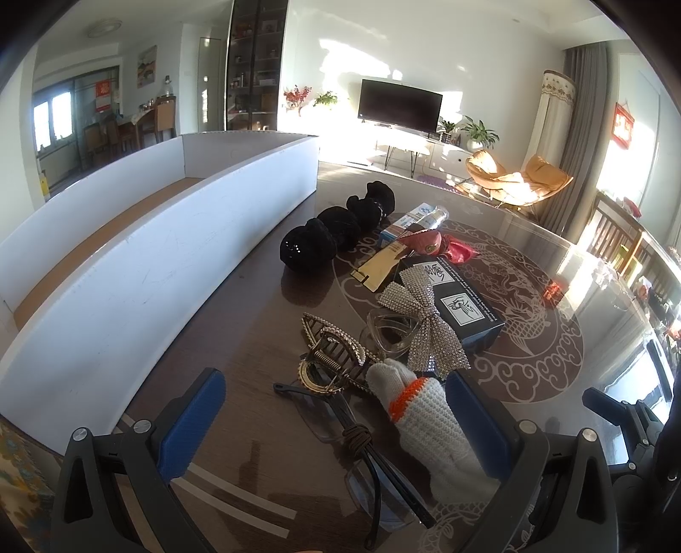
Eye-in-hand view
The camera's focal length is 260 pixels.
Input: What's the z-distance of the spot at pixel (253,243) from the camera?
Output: 10.3 inches.
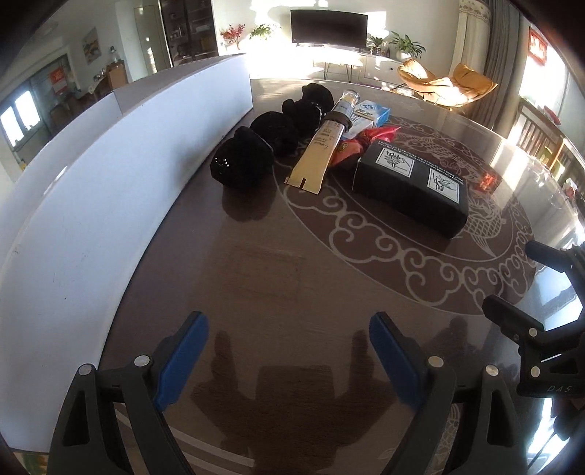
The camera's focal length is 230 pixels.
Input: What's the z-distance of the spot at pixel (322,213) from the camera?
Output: 6.8 inches.
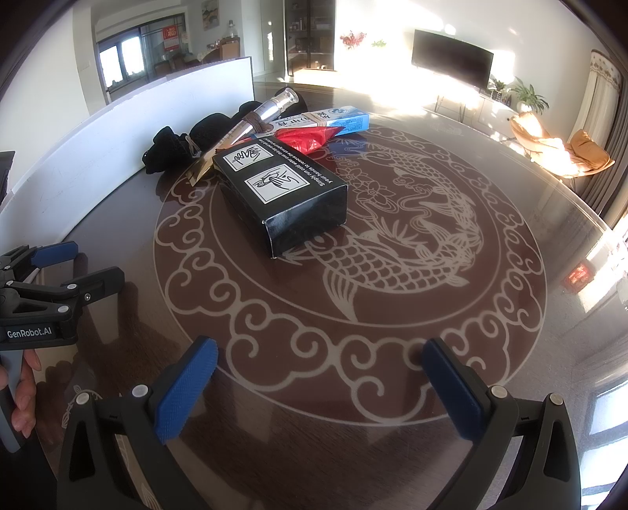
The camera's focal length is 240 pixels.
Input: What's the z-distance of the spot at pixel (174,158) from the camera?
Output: 7.8 inches.
